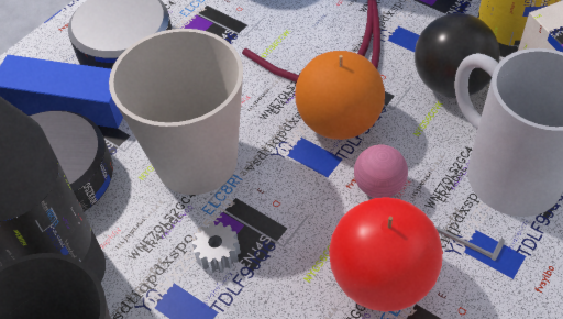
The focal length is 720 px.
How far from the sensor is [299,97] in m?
0.544

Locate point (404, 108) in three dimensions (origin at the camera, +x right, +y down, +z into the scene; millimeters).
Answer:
(101, -42, 589)

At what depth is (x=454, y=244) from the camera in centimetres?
51.2

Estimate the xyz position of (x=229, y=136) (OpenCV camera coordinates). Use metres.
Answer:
(-0.036, -0.016, 0.506)

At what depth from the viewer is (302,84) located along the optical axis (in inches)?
21.30

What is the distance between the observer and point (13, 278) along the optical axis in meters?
0.419

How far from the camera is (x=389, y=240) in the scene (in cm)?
44.0

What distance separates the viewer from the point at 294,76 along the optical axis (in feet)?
1.992

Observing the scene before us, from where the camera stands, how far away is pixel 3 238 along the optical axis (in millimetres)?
418

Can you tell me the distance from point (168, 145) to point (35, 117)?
0.437 feet

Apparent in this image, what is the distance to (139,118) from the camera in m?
0.466
